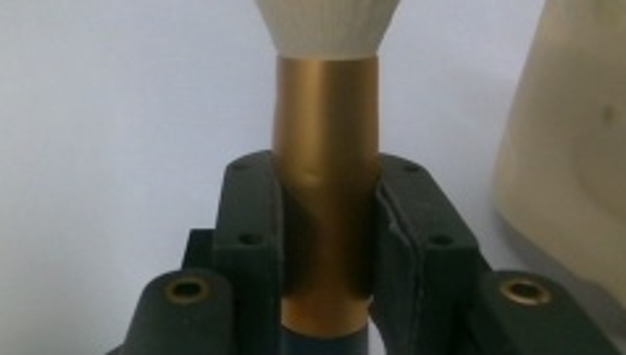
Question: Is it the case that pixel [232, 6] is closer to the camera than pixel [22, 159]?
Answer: No.

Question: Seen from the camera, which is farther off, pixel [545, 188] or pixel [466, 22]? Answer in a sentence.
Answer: Comparing pixel [466, 22] and pixel [545, 188], the more distant object is pixel [466, 22].

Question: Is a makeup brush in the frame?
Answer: Yes.

